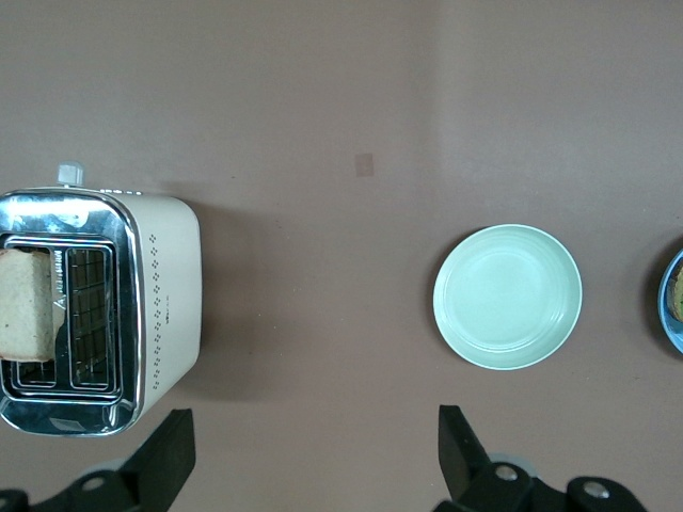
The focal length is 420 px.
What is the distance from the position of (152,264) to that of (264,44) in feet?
1.063

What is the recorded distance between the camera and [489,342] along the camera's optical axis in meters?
0.572

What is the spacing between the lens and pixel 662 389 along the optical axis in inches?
23.06

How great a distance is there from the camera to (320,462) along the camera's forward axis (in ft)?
1.991

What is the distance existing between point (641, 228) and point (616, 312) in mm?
119

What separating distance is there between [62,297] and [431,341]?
444 millimetres

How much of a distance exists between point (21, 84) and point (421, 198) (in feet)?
1.820

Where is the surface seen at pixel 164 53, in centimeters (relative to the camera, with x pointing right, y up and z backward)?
(-23.7, 27.3, -54.1)

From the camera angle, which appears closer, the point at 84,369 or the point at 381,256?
the point at 84,369

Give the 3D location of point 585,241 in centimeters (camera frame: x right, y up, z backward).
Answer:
(33.0, 2.6, -56.3)

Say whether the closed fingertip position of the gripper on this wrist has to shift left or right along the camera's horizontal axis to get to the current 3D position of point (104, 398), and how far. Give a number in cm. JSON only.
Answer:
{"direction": "left", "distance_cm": 23.0}

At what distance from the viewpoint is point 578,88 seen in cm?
54.0

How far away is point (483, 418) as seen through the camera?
0.595 m

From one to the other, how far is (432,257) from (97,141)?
0.482 meters

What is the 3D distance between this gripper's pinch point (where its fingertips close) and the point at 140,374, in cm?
31.9

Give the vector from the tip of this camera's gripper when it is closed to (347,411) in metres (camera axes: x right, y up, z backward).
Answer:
(0.014, -0.156, -0.432)

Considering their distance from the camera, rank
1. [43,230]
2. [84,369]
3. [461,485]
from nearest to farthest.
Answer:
[461,485]
[43,230]
[84,369]

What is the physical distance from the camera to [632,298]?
57.1 cm

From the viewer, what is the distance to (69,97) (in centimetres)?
54.9

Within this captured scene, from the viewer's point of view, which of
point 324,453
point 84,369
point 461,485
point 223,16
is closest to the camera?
point 461,485

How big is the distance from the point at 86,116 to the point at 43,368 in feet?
1.105

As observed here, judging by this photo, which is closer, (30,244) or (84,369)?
(30,244)

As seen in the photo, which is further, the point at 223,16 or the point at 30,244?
the point at 223,16

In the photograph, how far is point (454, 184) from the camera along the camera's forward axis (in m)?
0.556

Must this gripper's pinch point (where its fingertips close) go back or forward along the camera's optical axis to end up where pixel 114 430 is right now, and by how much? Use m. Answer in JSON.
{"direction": "forward", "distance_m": 0.251}

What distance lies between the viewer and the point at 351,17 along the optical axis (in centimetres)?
53.3

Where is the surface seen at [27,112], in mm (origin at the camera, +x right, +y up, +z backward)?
(-427, 199, -552)
